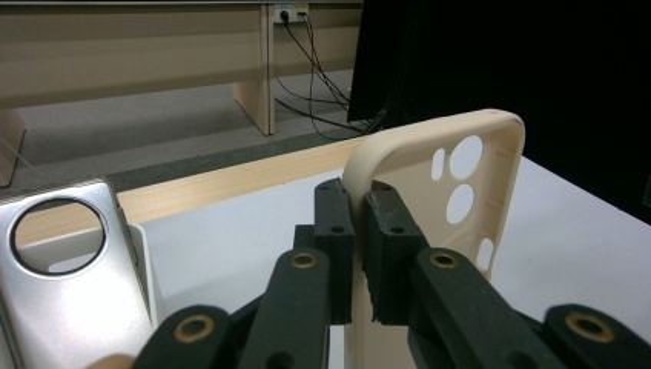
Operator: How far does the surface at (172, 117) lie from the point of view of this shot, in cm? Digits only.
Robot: 203.7
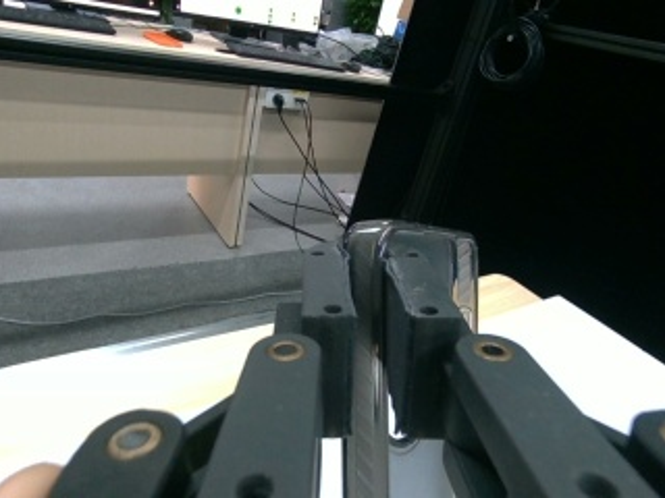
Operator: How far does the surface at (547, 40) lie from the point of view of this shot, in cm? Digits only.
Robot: 121.4
